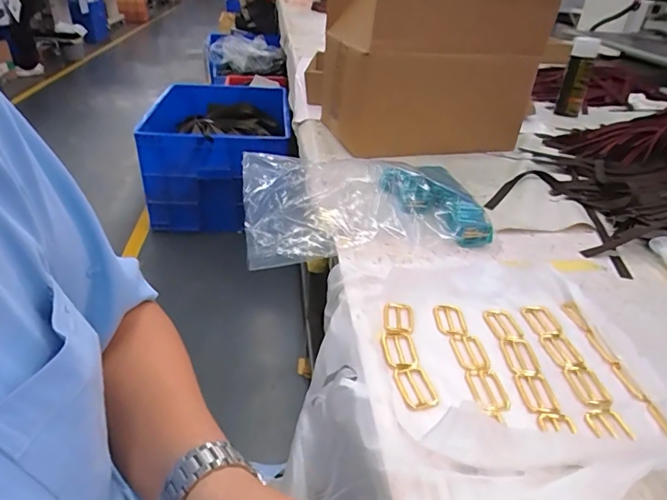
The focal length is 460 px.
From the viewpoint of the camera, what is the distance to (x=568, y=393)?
424mm

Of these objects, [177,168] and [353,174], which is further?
[177,168]

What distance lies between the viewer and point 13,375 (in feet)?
0.627

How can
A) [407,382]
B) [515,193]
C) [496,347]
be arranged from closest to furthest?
[407,382] → [496,347] → [515,193]

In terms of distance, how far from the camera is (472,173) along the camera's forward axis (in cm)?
85.9

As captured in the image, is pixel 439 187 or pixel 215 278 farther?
pixel 215 278

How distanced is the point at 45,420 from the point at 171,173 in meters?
1.960

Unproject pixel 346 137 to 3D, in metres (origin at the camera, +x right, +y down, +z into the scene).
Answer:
(0.030, -0.269, 1.105)

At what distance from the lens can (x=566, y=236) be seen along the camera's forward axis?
0.687m

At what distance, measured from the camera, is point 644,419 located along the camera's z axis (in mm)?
401

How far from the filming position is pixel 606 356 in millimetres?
464

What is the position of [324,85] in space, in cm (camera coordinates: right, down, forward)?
(-2.2, -39.3, 110.5)

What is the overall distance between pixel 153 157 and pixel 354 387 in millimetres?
1859

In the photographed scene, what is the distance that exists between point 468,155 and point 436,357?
2.003 ft

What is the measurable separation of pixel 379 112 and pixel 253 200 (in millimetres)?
413

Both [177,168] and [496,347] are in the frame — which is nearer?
[496,347]

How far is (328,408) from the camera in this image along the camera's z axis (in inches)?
16.25

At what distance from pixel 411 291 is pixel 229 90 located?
2415mm

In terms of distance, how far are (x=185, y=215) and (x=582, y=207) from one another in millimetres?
1704

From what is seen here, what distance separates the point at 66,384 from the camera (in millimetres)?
203

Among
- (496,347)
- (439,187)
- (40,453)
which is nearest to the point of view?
(40,453)

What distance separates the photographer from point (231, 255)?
2.057 meters

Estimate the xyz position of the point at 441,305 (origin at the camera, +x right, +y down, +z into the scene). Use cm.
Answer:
(12.1, 6.2, 51.7)
